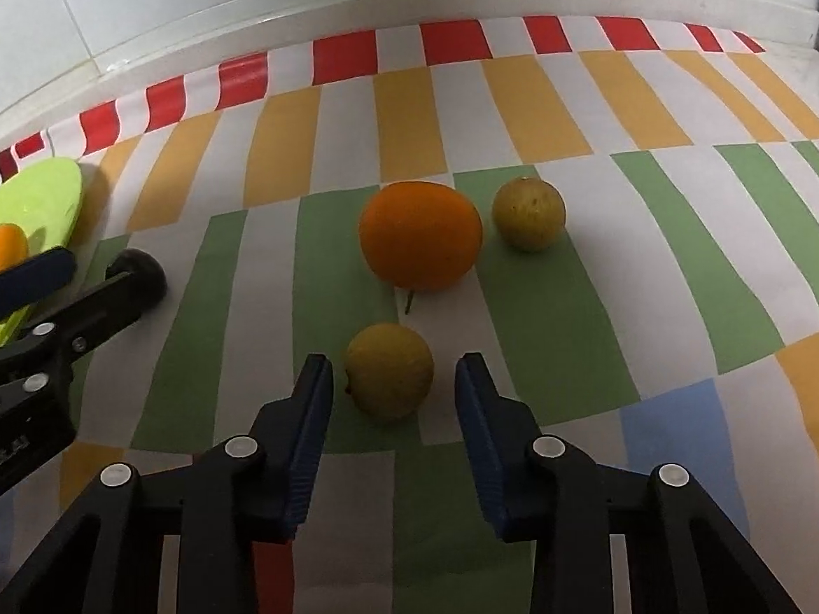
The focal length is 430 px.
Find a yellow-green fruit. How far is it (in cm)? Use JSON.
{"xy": [529, 215], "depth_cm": 14.5}
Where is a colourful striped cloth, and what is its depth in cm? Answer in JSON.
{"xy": [668, 259], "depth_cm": 14.4}
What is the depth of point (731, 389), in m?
0.107
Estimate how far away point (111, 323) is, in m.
0.124
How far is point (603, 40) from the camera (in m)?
0.255
